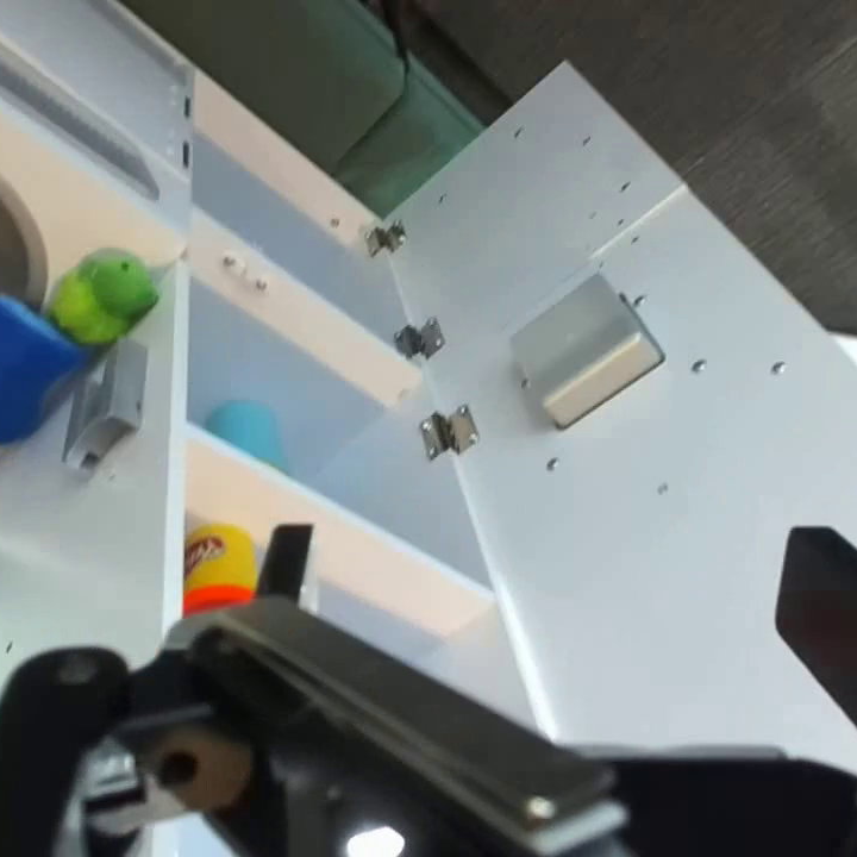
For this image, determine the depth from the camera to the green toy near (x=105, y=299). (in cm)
51.0 centimetres
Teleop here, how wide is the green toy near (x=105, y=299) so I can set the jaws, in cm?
6.4 centimetres
